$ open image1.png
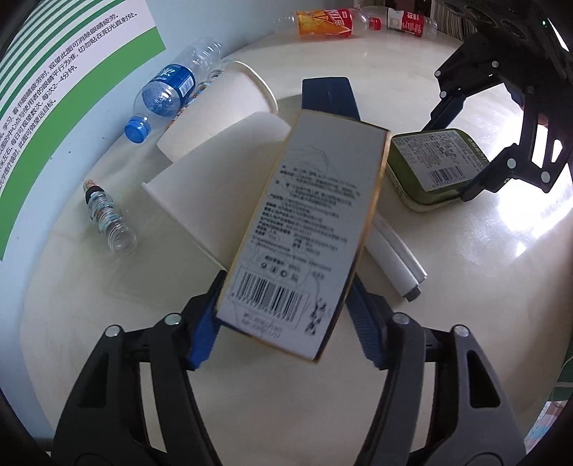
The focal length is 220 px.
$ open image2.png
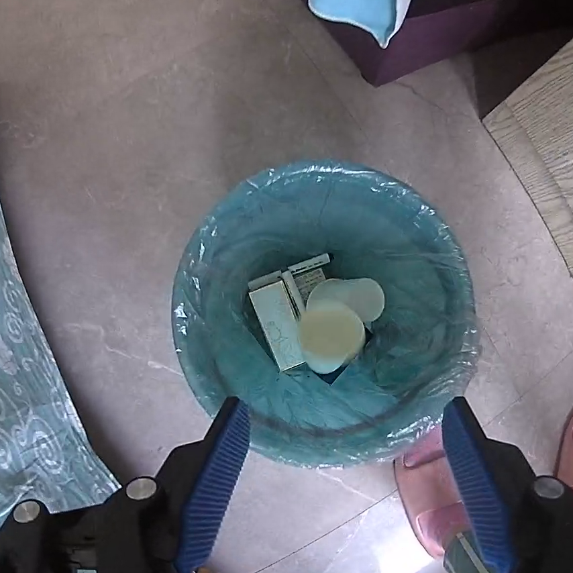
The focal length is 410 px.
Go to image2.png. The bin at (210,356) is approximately 23.5 centimeters in width.
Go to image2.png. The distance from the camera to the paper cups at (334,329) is 44.7 centimeters.
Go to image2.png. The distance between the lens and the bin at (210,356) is 32.7 centimeters.
